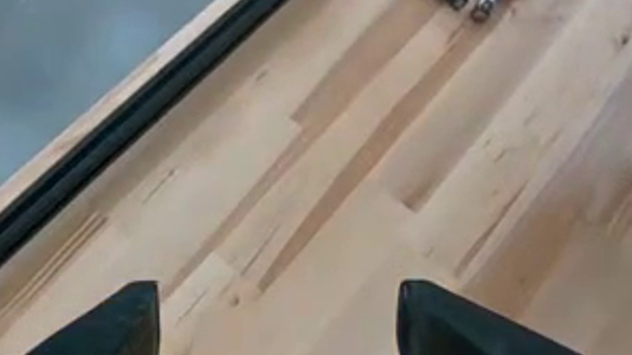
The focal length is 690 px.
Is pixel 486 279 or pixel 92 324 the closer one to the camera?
pixel 92 324

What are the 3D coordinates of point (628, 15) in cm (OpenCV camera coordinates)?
(25.2, -13.2, 60.3)

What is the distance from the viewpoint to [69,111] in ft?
4.891

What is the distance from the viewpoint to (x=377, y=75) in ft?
1.764

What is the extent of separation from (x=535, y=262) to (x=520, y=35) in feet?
0.650

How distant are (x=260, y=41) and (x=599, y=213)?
0.897ft

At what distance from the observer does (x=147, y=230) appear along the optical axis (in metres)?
0.447

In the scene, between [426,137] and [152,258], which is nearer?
[152,258]

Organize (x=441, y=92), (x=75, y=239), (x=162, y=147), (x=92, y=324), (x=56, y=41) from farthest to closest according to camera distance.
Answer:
(x=56, y=41)
(x=441, y=92)
(x=162, y=147)
(x=75, y=239)
(x=92, y=324)

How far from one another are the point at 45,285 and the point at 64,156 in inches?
3.55

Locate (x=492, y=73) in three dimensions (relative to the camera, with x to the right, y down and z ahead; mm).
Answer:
(133, -80, 554)

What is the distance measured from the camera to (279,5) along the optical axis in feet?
1.824

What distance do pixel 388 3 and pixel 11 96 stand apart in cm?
118.0

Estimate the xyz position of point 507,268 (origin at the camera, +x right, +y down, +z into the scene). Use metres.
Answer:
(0.124, 0.061, 0.473)

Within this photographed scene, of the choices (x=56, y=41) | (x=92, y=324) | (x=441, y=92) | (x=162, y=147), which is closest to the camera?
(x=92, y=324)

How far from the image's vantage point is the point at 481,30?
57.4 cm

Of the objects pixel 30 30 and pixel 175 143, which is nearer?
pixel 175 143

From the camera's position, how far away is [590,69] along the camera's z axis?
1.867 feet

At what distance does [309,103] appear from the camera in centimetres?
51.7

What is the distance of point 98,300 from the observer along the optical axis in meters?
0.419

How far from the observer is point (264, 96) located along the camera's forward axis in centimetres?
51.3

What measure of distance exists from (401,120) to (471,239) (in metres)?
0.102

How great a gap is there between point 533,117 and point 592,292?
0.450 feet
